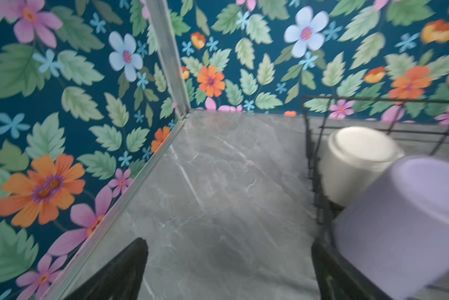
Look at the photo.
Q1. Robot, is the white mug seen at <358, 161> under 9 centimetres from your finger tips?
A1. No.

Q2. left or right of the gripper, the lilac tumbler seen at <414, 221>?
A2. Right!

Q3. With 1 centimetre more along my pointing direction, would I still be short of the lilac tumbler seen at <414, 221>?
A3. Yes.

